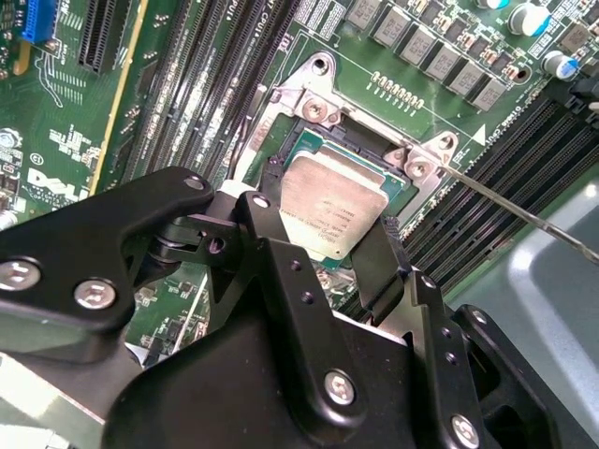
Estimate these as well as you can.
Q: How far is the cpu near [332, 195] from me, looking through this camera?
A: 15 cm
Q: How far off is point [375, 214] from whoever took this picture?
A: 15 cm
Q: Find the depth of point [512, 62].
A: 12 cm
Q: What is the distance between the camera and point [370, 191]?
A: 15 cm
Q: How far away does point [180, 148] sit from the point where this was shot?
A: 14 cm
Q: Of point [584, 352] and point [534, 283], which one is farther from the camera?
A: point [534, 283]
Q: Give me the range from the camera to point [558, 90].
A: 12 cm
